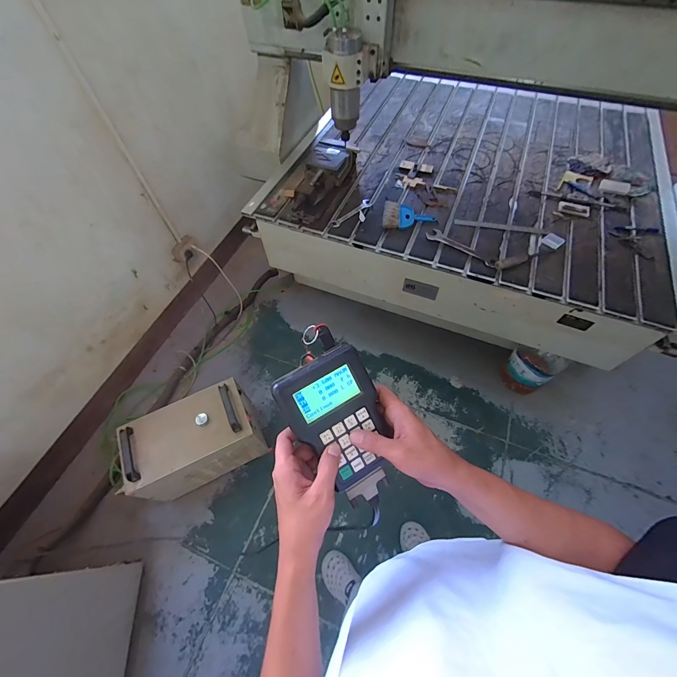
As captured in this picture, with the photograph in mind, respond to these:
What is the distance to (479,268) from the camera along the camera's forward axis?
1.035 meters

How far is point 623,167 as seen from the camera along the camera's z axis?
126.2cm

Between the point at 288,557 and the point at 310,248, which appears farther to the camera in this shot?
the point at 310,248

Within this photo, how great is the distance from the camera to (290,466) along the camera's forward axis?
1.134 feet

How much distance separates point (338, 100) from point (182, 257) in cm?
109.2

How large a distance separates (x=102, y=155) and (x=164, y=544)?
152.1 cm

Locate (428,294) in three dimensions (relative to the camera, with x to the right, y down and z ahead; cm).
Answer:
(33.0, -16.3, 117.8)

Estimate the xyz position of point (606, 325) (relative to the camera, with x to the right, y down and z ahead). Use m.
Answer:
(0.817, -0.039, 0.975)

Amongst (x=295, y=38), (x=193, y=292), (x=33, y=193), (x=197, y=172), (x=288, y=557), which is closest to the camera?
(x=288, y=557)

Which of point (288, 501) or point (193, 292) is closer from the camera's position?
point (288, 501)

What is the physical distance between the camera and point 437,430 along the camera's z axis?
1.511 m

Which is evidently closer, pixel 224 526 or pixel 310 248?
pixel 310 248

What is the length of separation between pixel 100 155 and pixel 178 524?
1.475 m

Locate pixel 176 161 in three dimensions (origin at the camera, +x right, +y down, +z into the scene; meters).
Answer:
(-0.759, -0.831, 1.505)

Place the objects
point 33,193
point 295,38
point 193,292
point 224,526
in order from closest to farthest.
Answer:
point 33,193, point 295,38, point 224,526, point 193,292

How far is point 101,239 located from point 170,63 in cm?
74.3

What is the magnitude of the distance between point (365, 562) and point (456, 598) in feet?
3.670

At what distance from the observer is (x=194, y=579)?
4.095 ft

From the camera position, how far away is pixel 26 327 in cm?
116.1

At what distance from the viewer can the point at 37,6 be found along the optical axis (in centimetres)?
91.7

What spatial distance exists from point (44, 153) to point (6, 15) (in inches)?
12.97

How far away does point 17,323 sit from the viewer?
1.137 m

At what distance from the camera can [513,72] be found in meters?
0.990
